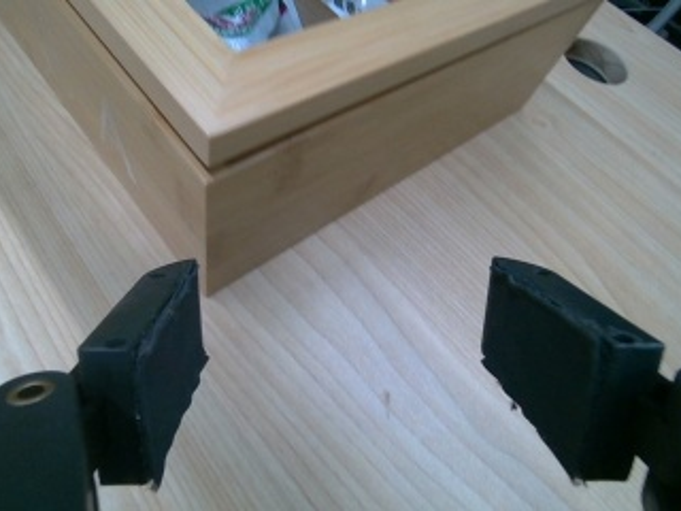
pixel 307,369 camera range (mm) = 180
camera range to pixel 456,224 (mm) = 234
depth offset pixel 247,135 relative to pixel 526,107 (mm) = -178
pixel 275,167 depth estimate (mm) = 141
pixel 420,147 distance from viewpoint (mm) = 221
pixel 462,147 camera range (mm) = 264
